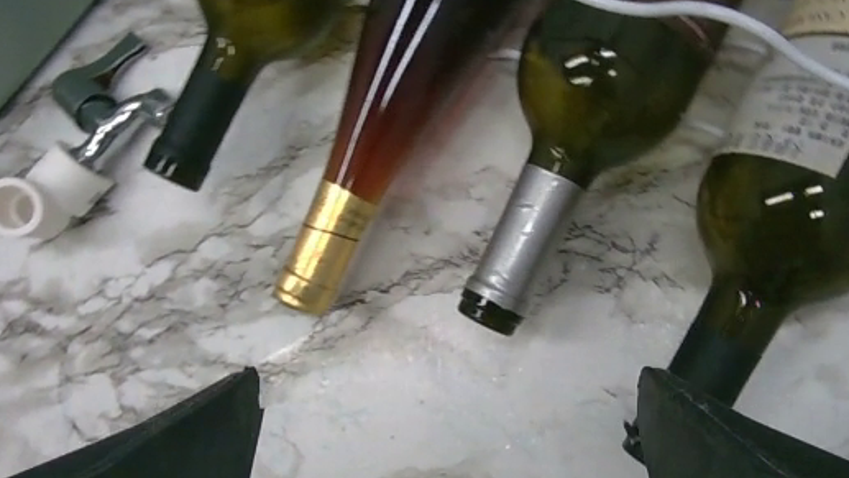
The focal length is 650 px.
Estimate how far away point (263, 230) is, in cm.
36.7
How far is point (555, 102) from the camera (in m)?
0.254
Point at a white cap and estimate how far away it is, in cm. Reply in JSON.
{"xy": [33, 206], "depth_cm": 36.7}
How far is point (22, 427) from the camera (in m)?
0.408
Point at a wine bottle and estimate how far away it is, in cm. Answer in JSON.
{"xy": [815, 189], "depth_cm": 20.9}
